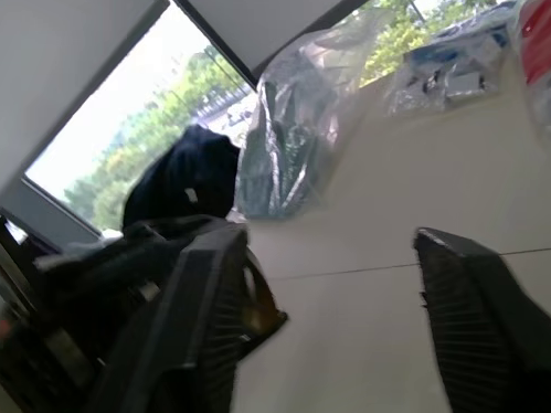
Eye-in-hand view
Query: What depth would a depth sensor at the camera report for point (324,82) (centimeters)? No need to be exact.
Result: The distance from the camera to point (324,82) is 56 centimetres.
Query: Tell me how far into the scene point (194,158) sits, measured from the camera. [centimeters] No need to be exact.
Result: From the viewpoint of this photo, point (194,158) is 94 centimetres away.
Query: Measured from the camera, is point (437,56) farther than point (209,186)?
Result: Nope
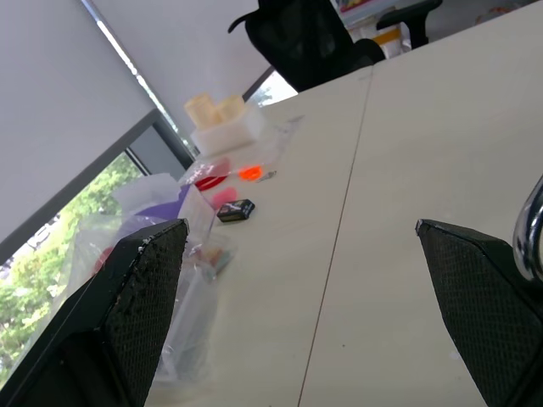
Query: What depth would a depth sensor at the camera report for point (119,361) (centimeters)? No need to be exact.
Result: The distance from the camera to point (119,361) is 6 centimetres.
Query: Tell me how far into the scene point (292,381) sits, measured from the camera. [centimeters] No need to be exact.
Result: From the viewpoint of this photo, point (292,381) is 23 centimetres away.
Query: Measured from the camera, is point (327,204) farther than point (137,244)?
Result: Yep
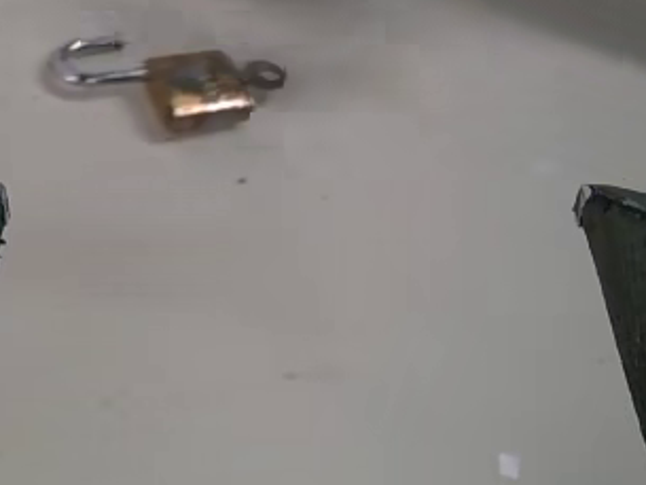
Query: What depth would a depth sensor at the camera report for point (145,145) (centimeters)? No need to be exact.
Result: The distance from the camera to point (145,145) is 19 centimetres.
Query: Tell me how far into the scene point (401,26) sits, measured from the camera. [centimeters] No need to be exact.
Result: From the viewpoint of this photo, point (401,26) is 25 centimetres away.
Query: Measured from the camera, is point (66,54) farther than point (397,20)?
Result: Nope
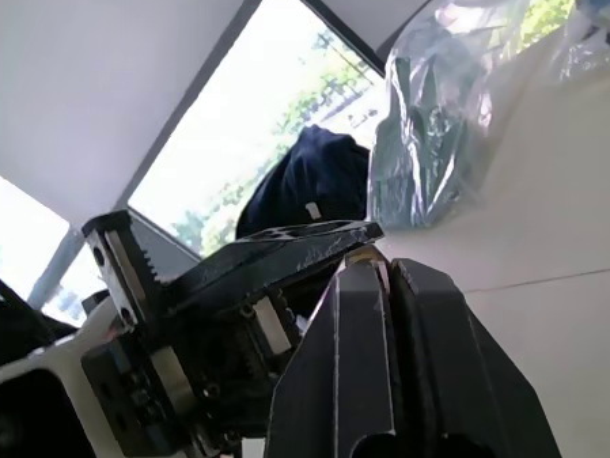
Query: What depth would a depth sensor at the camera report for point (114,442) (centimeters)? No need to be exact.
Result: The distance from the camera to point (114,442) is 15 centimetres.
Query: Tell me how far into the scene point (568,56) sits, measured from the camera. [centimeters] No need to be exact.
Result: From the viewpoint of this photo, point (568,56) is 48 centimetres away.
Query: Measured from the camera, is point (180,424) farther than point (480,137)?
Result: Nope
